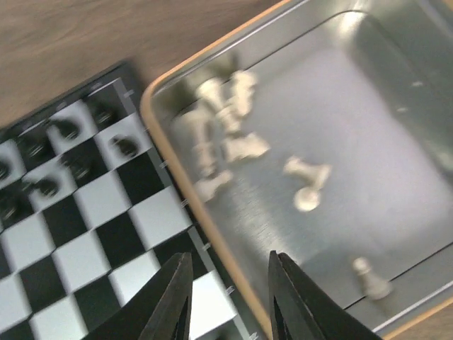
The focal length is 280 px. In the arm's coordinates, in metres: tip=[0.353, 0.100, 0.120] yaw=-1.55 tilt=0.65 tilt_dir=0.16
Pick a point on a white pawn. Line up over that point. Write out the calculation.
White pawn: pixel (197, 120)
Going straight down, the gripper lands at: (244, 247)
Error right in the image ≈ -0.031 m
Error up in the image ≈ 0.088 m
Image right, in the arm's axes = (cos(yaw), sin(yaw)) = (cos(-1.55), sin(-1.55)) = (0.021, -1.000)
Image up, in the arm's axes = (-sin(yaw), cos(yaw)) = (1.000, 0.021)
Move = error right × image right + error up × image up = -0.031 × (0.021, -1.000) + 0.088 × (1.000, 0.021) = (0.087, 0.033) m
Target = tip + move = (0.353, 0.100) + (0.087, 0.033) = (0.440, 0.133) m
Distance to move = √(0.087² + 0.033²) = 0.093 m
Lined up to begin with (within 0.02 m)? 0.093 ≥ 0.02, so no
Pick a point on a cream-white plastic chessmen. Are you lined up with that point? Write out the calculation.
Cream-white plastic chessmen: pixel (376, 288)
Going straight down, the gripper lands at: (244, 247)
Error right in the image ≈ 0.083 m
Error up in the image ≈ -0.023 m
Image right, in the arm's axes = (cos(yaw), sin(yaw)) = (cos(-1.55), sin(-1.55)) = (0.021, -1.000)
Image up, in the arm's axes = (-sin(yaw), cos(yaw)) = (1.000, 0.021)
Move = error right × image right + error up × image up = 0.083 × (0.021, -1.000) + (-0.023) × (1.000, 0.021) = (-0.021, -0.083) m
Target = tip + move = (0.353, 0.100) + (-0.021, -0.083) = (0.332, 0.017) m
Distance to move = √((-0.021)² + (-0.083)²) = 0.086 m
Lined up (within 0.02 m)? 0.086 ≥ 0.02, so no
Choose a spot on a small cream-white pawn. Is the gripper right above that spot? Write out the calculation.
Small cream-white pawn: pixel (208, 91)
Going straight down, the gripper lands at: (244, 247)
Error right in the image ≈ -0.024 m
Error up in the image ≈ 0.110 m
Image right, in the arm's axes = (cos(yaw), sin(yaw)) = (cos(-1.55), sin(-1.55)) = (0.021, -1.000)
Image up, in the arm's axes = (-sin(yaw), cos(yaw)) = (1.000, 0.021)
Move = error right × image right + error up × image up = -0.024 × (0.021, -1.000) + 0.110 × (1.000, 0.021) = (0.109, 0.026) m
Target = tip + move = (0.353, 0.100) + (0.109, 0.026) = (0.462, 0.126) m
Distance to move = √(0.109² + 0.026²) = 0.112 m
Lined up (within 0.02 m)? 0.112 ≥ 0.02, so no
